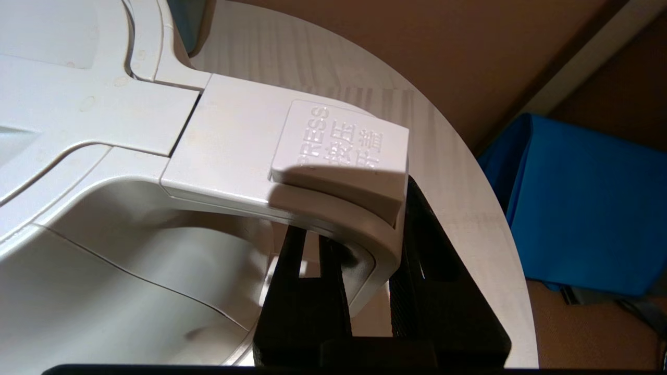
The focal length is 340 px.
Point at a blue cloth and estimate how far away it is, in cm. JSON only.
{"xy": [577, 180], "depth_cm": 46.1}
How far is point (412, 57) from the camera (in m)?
0.446
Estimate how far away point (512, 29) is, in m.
0.404
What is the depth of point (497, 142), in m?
0.532
